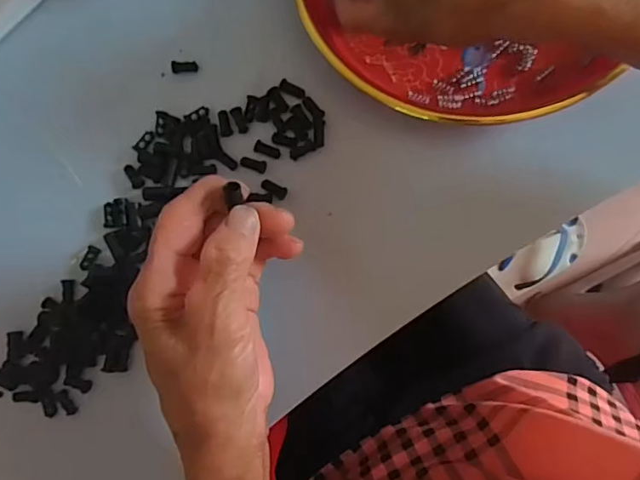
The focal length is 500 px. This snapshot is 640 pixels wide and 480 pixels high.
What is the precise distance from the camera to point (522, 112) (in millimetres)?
287

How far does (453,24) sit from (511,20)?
26 mm

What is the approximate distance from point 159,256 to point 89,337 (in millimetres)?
125

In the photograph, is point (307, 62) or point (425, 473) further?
point (425, 473)

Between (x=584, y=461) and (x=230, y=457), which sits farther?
(x=584, y=461)

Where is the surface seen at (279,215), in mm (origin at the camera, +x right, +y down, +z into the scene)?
(-20, -12, 246)

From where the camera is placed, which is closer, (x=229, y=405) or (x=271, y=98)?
(x=229, y=405)

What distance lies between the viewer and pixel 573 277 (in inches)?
36.76

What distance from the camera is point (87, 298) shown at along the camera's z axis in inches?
12.57

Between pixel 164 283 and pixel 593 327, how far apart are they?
87.4 cm

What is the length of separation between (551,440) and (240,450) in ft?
0.669

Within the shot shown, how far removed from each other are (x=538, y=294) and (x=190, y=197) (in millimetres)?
868

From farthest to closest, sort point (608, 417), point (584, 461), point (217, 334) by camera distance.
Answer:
1. point (608, 417)
2. point (584, 461)
3. point (217, 334)

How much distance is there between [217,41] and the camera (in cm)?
32.9

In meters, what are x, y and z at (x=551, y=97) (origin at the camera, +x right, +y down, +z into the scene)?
(0.135, -0.083, 0.285)

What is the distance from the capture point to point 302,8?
295 millimetres

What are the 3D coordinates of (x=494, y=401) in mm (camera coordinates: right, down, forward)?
(132, 122, 374)

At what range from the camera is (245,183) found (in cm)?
31.2

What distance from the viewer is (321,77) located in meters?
0.317

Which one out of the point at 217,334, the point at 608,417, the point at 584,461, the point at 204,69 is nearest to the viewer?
the point at 217,334

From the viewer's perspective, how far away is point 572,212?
0.931 ft

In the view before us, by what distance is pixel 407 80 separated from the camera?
0.304 meters

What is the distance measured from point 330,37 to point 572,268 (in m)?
0.808
